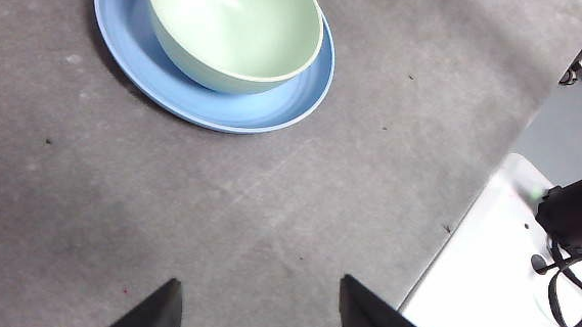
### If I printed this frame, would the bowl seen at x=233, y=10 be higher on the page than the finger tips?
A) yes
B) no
A)

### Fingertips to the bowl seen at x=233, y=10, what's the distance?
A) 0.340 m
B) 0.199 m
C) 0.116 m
A)

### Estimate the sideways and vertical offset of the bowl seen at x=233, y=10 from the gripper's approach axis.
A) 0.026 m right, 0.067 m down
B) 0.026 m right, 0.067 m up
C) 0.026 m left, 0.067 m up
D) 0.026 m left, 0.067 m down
C)

